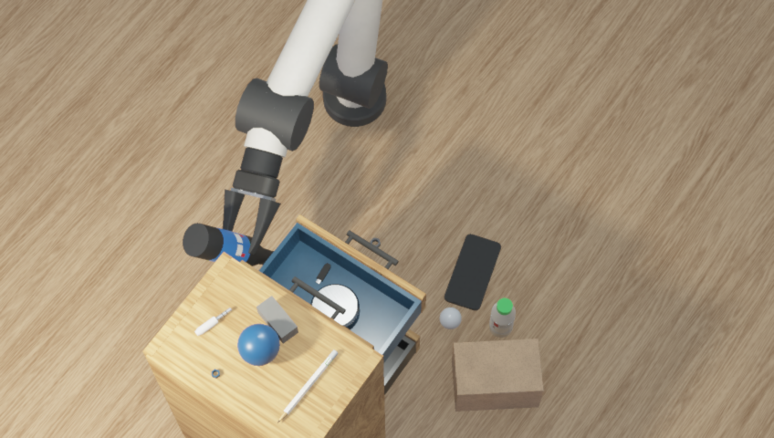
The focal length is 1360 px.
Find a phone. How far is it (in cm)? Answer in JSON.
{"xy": [472, 272], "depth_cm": 270.6}
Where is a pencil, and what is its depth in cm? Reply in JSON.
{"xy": [308, 384], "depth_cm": 213.5}
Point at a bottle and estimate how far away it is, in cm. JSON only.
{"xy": [220, 242], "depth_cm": 237.5}
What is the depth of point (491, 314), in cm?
259.9
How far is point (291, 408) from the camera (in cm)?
212.0
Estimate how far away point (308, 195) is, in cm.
279.2
